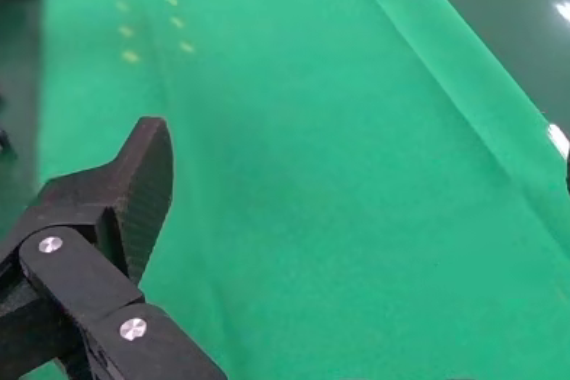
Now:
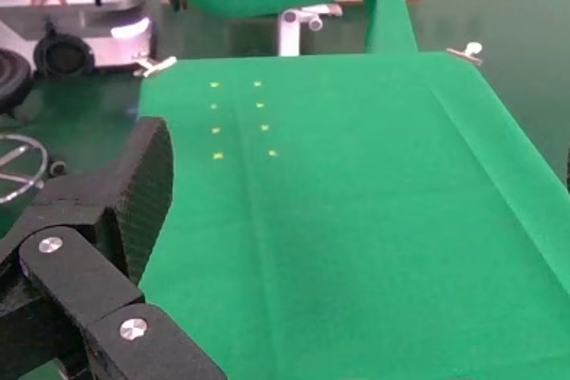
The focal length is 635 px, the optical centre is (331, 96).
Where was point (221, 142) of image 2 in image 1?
[132, 45]
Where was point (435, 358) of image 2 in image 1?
[360, 229]
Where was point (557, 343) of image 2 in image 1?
[479, 199]
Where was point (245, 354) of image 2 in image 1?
[172, 250]
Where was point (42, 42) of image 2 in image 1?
out of view
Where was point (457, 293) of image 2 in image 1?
[380, 165]
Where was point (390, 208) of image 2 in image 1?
[311, 89]
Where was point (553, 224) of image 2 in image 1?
[474, 85]
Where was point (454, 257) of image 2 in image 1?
[377, 130]
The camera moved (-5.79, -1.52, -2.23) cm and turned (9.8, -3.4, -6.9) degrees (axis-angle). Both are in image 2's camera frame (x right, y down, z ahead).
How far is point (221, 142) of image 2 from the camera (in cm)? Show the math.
Same point in image 1: (132, 45)
Lens distortion: small
Corrected for the turn = (132, 45) rotated by (-9.8, 3.4, 6.9) degrees = (174, 133)
Shift in x = 174 − 221 = -47 px
Pixels from centre = 174 − 331 = -157 px
Depth = (focal length × move right − pixels from centre × move ahead) ÷ shift = (635 × (-5.79) − (-157) × (-2.23)) ÷ (-47) = (-3676.65 − 350.11) ÷ (-47) = -4026.76 ÷ (-47) = 85.7 cm
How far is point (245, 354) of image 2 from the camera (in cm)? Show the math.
Same point in image 1: (172, 250)
Lens distortion: small
Corrected for the turn = (172, 250) rotated by (-9.8, 3.4, 6.9) degrees = (179, 348)
Shift in x = 179 − 245 = -66 px
Pixels from centre = 179 − 331 = -152 px
Depth = (focal length × move right − pixels from centre × move ahead) ÷ shift = (635 × (-5.79) − (-152) × (-2.23)) ÷ (-66) = (-3676.65 − 338.96) ÷ (-66) = -4015.61 ÷ (-66) = 60.8 cm
